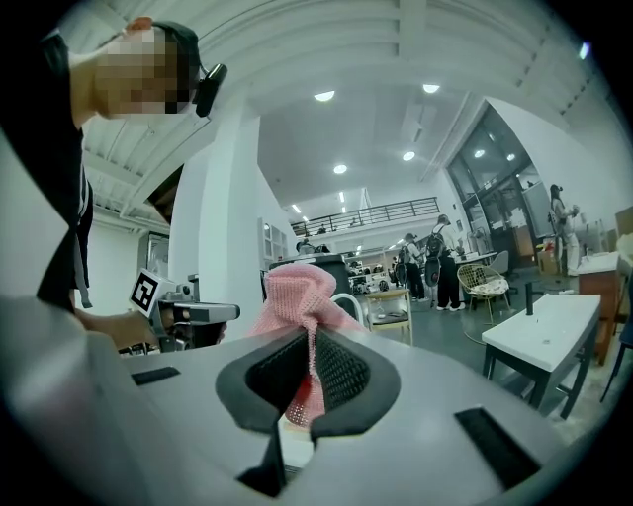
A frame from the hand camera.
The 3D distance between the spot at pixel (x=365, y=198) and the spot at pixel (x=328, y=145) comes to 260 cm.
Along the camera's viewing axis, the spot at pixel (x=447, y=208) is 463 cm out.
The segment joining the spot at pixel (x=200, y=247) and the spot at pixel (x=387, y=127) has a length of 551 cm.
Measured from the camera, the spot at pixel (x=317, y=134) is 398 cm away.
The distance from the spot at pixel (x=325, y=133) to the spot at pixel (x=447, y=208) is 531 cm.
